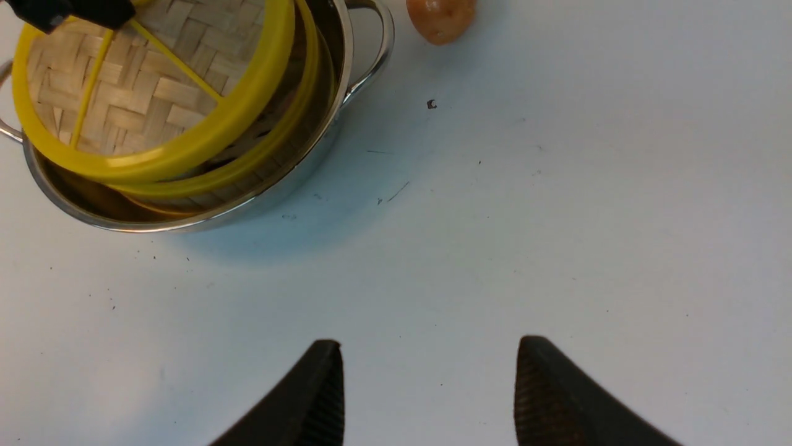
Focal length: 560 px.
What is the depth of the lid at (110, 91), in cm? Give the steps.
True size: about 18.8 cm
Edges: (13, 91), (274, 91)
Size in the image = 274 - 13 = 261 px
Distance from the camera = focal length * true size / size in the image = 560 * 18.8 / 261 = 40.3 cm
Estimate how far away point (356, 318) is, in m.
0.423
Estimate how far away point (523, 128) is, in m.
0.458
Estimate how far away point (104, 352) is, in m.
0.447
